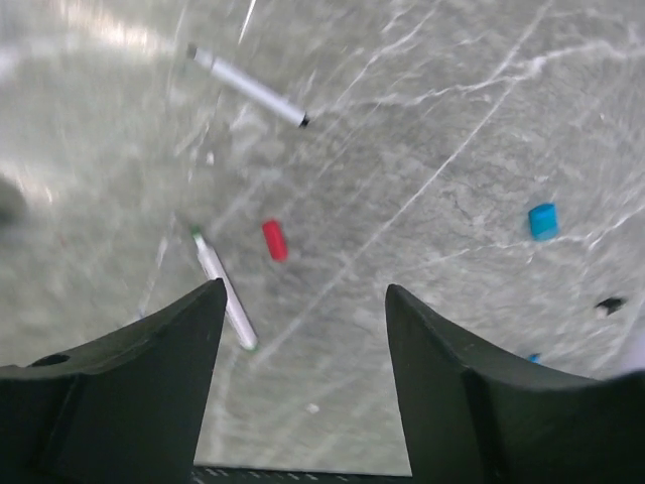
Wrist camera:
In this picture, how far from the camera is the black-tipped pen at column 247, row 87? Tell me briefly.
25.8 cm.
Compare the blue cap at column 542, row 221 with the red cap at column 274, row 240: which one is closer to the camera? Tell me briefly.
The red cap.
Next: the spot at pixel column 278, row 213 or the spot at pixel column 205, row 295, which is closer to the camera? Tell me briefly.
The spot at pixel column 205, row 295 is the nearer one.
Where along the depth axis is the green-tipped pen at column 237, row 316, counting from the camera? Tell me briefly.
Roughly 30.5 cm from the viewpoint.
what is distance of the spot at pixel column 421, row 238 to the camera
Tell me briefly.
The spot at pixel column 421, row 238 sits about 34.9 cm away.
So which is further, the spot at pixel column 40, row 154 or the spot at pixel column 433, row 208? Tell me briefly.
That's the spot at pixel column 433, row 208.
